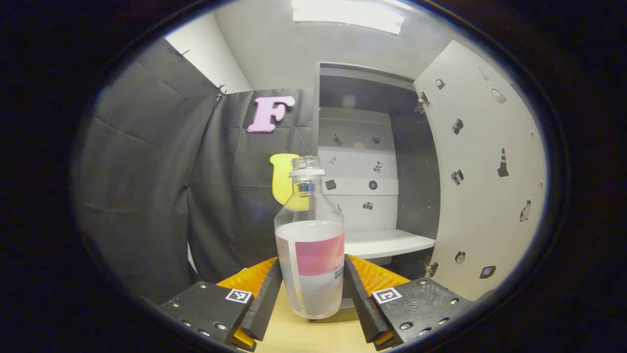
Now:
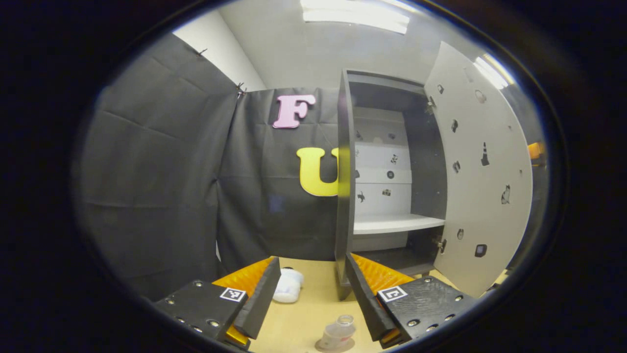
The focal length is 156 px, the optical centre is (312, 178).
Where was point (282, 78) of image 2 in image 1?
[268, 80]
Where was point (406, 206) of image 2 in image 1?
[391, 221]
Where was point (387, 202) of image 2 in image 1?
[368, 216]
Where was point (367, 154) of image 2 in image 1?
[346, 161]
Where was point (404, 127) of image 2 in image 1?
[391, 130]
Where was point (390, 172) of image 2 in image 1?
[372, 182]
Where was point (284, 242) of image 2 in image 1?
[256, 255]
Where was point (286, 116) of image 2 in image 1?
[262, 120]
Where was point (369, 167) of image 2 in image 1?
[347, 177]
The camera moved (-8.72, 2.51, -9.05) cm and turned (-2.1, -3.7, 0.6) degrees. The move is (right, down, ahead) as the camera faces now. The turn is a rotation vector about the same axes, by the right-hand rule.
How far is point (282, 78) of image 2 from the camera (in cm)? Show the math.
Same point in image 1: (268, 80)
Lens distortion: too large to triangulate
Depth by eye: about 223.1 cm
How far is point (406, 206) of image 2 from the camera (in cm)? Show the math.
Same point in image 1: (391, 221)
Lens distortion: too large to triangulate
Depth by eye: about 66.3 cm
